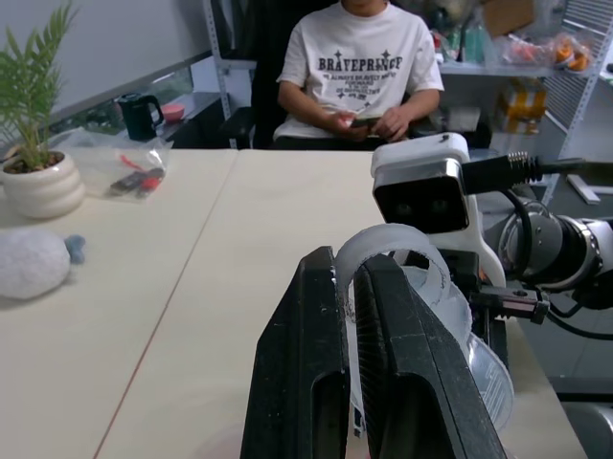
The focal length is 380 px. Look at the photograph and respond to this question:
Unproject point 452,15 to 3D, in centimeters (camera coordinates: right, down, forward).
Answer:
(52.9, -77.9, 134.3)

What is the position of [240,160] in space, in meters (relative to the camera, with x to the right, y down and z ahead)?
(-0.120, -0.136, 0.716)

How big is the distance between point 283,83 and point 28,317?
984mm

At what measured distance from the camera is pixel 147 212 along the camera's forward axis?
568mm

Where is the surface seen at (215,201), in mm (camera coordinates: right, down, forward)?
(-140, -49, 595)

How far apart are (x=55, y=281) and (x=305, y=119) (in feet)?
2.939

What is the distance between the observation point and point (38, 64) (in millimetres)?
495

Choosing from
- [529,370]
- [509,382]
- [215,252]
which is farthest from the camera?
[215,252]

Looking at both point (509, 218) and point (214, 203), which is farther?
point (214, 203)

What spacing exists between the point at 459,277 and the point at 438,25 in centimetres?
146.7

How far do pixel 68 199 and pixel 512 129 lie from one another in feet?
5.453

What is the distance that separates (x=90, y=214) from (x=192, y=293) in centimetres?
25.2

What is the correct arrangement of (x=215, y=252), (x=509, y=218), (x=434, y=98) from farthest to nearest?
1. (x=434, y=98)
2. (x=215, y=252)
3. (x=509, y=218)

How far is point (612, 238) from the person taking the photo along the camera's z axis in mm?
316

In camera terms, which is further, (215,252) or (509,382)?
(215,252)

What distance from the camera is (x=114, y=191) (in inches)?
23.69

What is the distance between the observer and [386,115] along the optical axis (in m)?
1.064

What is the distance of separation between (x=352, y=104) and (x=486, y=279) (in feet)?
3.451

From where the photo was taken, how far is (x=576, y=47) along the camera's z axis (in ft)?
4.246

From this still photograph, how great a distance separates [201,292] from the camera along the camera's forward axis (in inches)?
17.08

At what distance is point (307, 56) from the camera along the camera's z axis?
3.780ft

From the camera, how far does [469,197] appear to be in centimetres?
18.8
